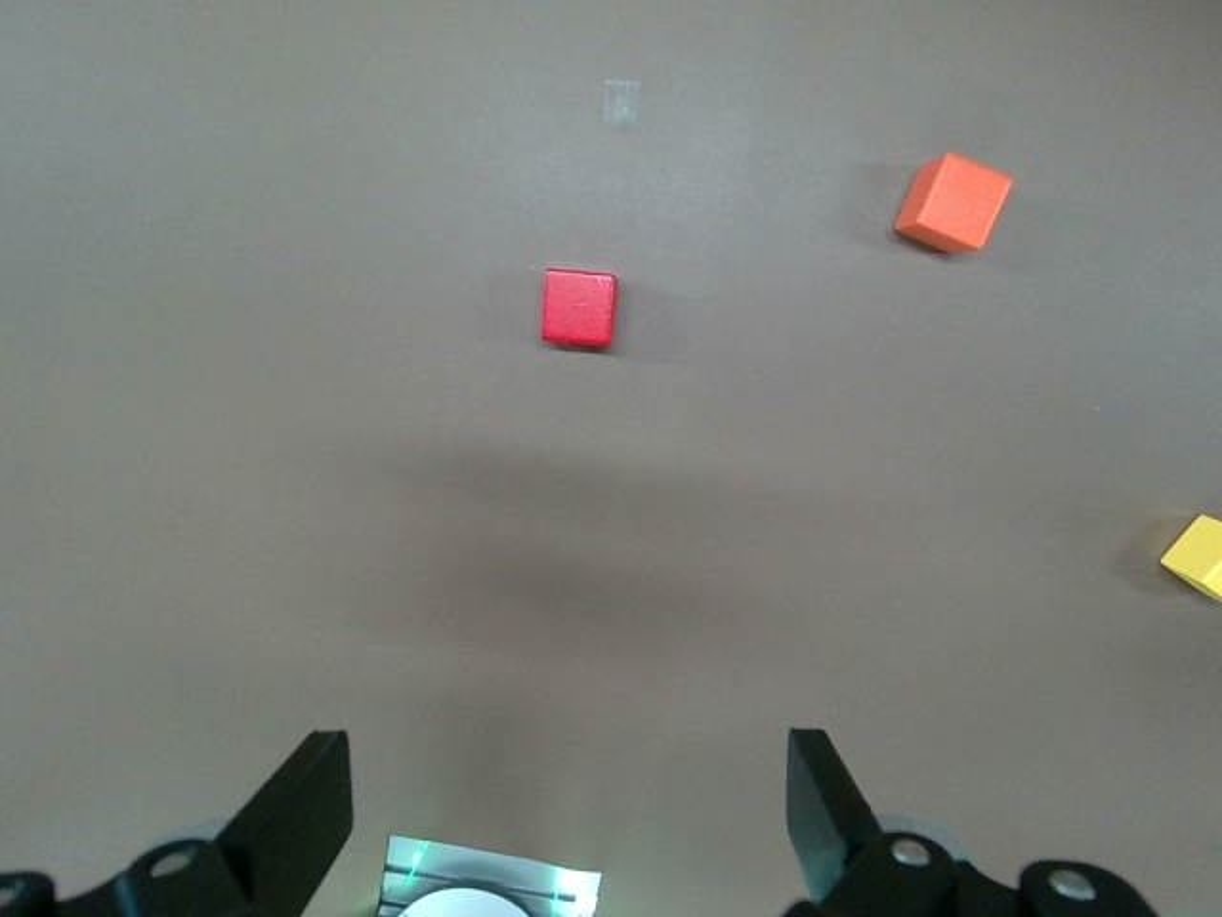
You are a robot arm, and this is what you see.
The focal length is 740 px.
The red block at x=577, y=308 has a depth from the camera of 20.3 in.
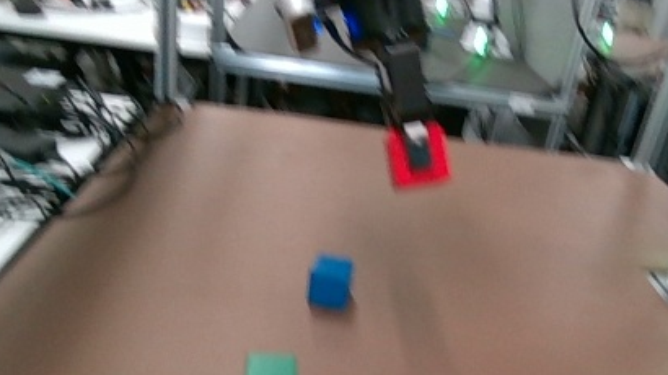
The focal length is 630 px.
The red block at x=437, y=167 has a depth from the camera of 25.5 in.
